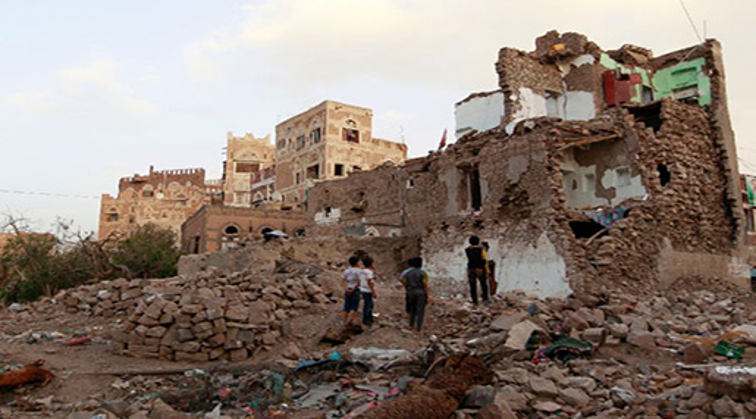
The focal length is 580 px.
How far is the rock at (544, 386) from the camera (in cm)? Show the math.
Opposite edges: (527, 383), (557, 390)
Actual size ≈ 33.8 cm
Apparent size = √((557 - 527)² + (390 - 383)²) = 31 px
Distance = focal length · actual size / apparent size = 580 · 33.8 / 31 = 632.4 cm
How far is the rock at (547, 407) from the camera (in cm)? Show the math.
Opposite edges: (534, 404), (561, 409)
Actual size ≈ 28.0 cm
Apparent size = √((561 - 534)² + (409 - 404)²) = 27 px
Distance = focal length · actual size / apparent size = 580 · 28.0 / 27 = 601.5 cm
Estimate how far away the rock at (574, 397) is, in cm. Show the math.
Opposite edges: (559, 391), (589, 401)
Actual size ≈ 33.4 cm
Apparent size = √((589 - 559)² + (401 - 391)²) = 32 px
Distance = focal length · actual size / apparent size = 580 · 33.4 / 32 = 605.4 cm
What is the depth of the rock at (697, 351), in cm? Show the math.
Opposite edges: (683, 353), (708, 353)
Actual size ≈ 32.0 cm
Apparent size = 708 - 683 = 25 px
Distance = focal length · actual size / apparent size = 580 · 32.0 / 25 = 742.4 cm
